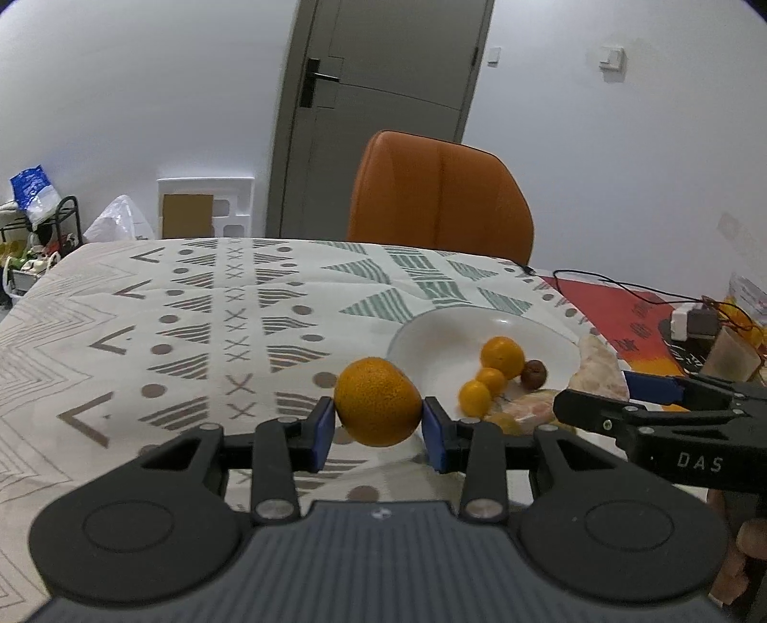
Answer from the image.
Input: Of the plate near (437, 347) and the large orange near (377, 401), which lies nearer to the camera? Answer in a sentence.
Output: Looking at the plate near (437, 347) and the large orange near (377, 401), the camera sits closer to the large orange.
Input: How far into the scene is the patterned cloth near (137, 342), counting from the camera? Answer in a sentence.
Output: The depth of the patterned cloth near (137, 342) is 23.9 centimetres.
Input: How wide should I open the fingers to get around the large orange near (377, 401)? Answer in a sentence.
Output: For the large orange near (377, 401), the width is 3.3 centimetres.
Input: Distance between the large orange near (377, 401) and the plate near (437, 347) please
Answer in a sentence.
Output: The large orange near (377, 401) and the plate near (437, 347) sit about 15.7 centimetres from each other.
